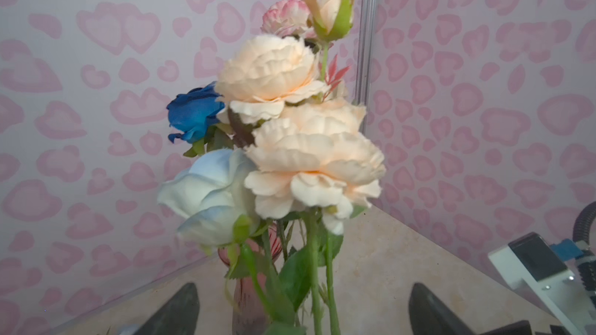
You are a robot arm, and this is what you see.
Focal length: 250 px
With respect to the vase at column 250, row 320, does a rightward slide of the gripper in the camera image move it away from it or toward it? Away from it.
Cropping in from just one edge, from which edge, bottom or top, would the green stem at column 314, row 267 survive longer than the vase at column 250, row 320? Bottom.
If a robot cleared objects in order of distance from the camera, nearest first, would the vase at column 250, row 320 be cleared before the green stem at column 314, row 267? No.
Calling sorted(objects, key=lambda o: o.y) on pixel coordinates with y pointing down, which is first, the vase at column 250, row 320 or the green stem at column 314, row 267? The green stem.
